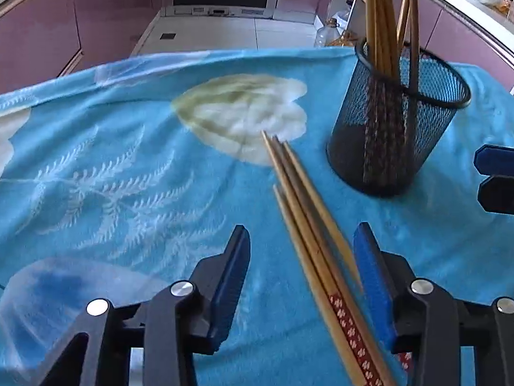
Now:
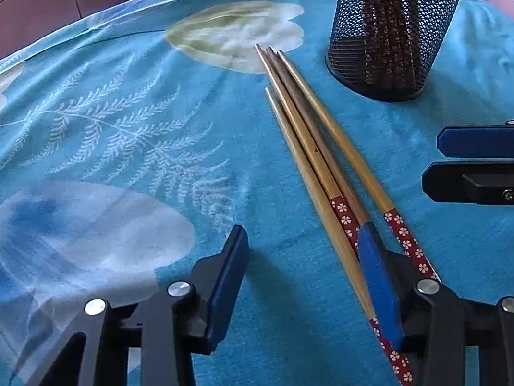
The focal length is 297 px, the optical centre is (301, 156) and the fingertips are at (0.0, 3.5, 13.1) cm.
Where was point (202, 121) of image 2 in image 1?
[217, 215]
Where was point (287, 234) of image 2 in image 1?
[292, 323]
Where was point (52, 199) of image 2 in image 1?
[78, 276]
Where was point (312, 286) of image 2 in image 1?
[311, 364]
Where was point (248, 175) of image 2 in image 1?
[260, 271]
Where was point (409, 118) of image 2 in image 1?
[397, 214]
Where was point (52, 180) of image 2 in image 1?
[76, 258]
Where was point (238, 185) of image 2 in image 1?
[251, 281]
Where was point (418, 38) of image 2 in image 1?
[413, 144]
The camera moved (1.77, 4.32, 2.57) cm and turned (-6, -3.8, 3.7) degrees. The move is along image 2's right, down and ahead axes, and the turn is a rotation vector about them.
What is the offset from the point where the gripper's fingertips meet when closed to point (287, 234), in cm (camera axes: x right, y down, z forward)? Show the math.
In image 1: (292, 323)
Lens distortion: too large to triangulate
Depth by eye ≈ 13.4 cm
Right of the camera = (x − centre x) × depth ÷ focal length = (287 − 301) × 13.4 ÷ 297 = -0.6 cm
Down from the camera = (y − centre y) × depth ÷ focal length = (234 − 156) × 13.4 ÷ 297 = 3.5 cm
Offset = (right, down, depth) − fingertips = (-0.6, 3.5, 13.4) − (0.0, 3.5, 13.1) = (-0.6, 0.0, 0.3) cm
Would the fingertips close on that exact spot? yes
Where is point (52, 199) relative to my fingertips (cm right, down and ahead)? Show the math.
In image 1: (78, 276)
Lens distortion: too large to triangulate
Depth by eye ≈ 12.3 cm
Right of the camera ≈ -14.2 cm
Down from the camera ≈ 2.5 cm
Offset = (right, down, depth) − fingertips = (-14.2, 2.5, 12.3) − (0.0, 3.5, 13.1) = (-14.2, -1.0, -0.8) cm
Would the fingertips close on that exact spot? no
